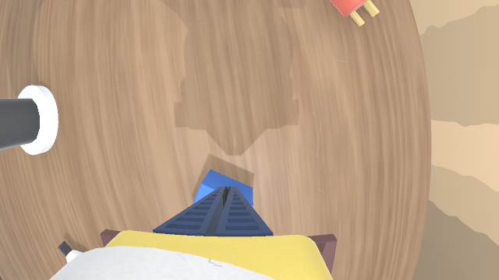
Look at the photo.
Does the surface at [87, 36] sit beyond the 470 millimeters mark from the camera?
no
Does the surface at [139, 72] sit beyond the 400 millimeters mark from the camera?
no
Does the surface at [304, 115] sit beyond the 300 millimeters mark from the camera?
no
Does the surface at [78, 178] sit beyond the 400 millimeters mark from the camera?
no
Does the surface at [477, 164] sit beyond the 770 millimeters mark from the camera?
no
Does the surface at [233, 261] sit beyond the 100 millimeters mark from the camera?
no
